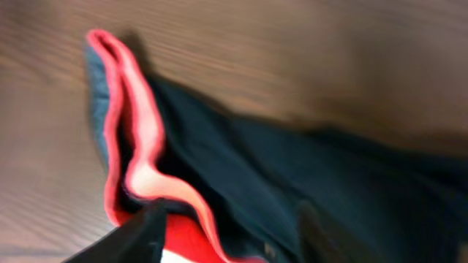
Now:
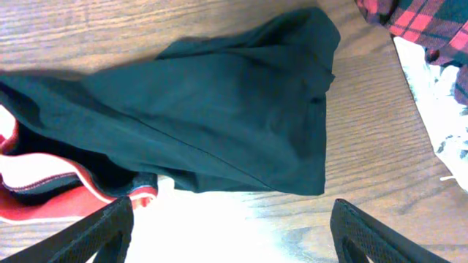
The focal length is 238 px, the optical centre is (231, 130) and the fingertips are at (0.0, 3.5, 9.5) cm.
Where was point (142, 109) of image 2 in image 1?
[287, 178]
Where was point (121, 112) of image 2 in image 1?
[269, 172]
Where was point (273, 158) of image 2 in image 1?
out of view
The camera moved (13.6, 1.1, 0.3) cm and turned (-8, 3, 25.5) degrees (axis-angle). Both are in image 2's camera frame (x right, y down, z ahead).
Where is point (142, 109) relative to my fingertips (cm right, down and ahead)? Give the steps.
In image 1: (287, 178)
Lens distortion: small
Corrected for the turn = (287, 178) rotated by (8, -3, -25.5) degrees = (281, 120)
Parallax in x = 281 - 142 = 139 px
Pixels from centre = 281 - 231 = 50 px
Depth = (focal length * move right - pixels from centre * move ahead) / parallax = (238 * 13.6 - 50 * 0.3) / 139 = (3236.8 - 15) / 139 = 3221.8 / 139 = 23.2 cm
Right of the camera = (x - centre x) * depth / focal length = (142 - 231) * 23.2 / 238 = -8.7 cm
Down from the camera = (y - centre y) * depth / focal length = (109 - 130) * 23.2 / 238 = -2.0 cm
Offset = (right, down, depth) - fingertips = (-8.7, -2.0, 23.2) - (0.0, 3.5, 9.5) = (-8.7, -5.5, 13.7) cm
Between the fingers? no
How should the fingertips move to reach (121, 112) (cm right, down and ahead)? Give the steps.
In image 1: (269, 172)
Lens distortion: small
Corrected for the turn = (269, 172) rotated by (8, -3, -25.5) degrees = (263, 122)
Parallax in x = 263 - 121 = 142 px
Pixels from centre = 263 - 231 = 32 px
Depth = (focal length * move right - pixels from centre * move ahead) / parallax = (238 * 13.6 - 32 * 0.3) / 142 = (3236.8 - 9.6) / 142 = 3227.2 / 142 = 22.7 cm
Right of the camera = (x - centre x) * depth / focal length = (121 - 231) * 22.7 / 238 = -10.5 cm
Down from the camera = (y - centre y) * depth / focal length = (112 - 130) * 22.7 / 238 = -1.7 cm
Offset = (right, down, depth) - fingertips = (-10.5, -1.7, 22.7) - (0.0, 3.5, 9.5) = (-10.5, -5.2, 13.2) cm
Between the fingers? no
